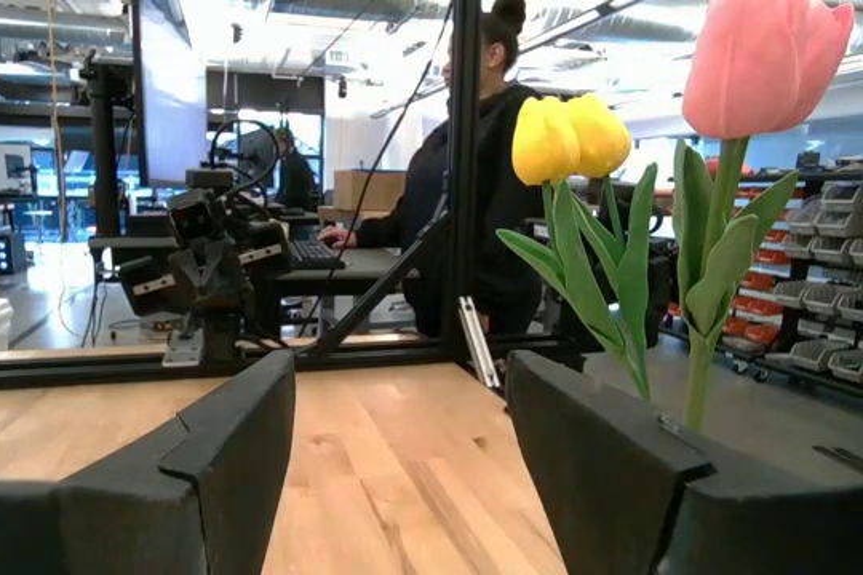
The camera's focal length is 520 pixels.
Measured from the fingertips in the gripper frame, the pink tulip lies 12 centimetres to the right, 7 centimetres up and 7 centimetres forward.
